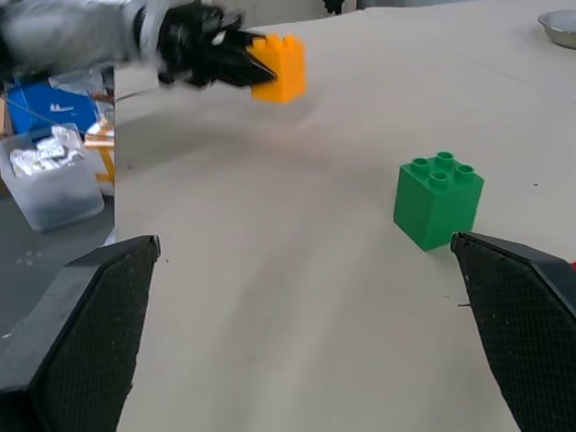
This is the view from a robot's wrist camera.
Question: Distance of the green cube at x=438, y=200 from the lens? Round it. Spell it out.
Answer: twenty-two centimetres

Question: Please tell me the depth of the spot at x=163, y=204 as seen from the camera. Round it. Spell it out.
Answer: twenty-eight centimetres

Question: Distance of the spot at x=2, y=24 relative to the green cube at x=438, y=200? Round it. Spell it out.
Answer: thirty-four centimetres

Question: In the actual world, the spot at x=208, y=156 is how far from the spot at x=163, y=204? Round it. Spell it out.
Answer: six centimetres

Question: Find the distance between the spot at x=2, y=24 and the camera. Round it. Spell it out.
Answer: thirty-three centimetres

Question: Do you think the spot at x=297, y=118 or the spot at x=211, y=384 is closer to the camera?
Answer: the spot at x=211, y=384

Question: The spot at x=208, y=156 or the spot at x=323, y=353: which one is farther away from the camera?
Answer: the spot at x=208, y=156

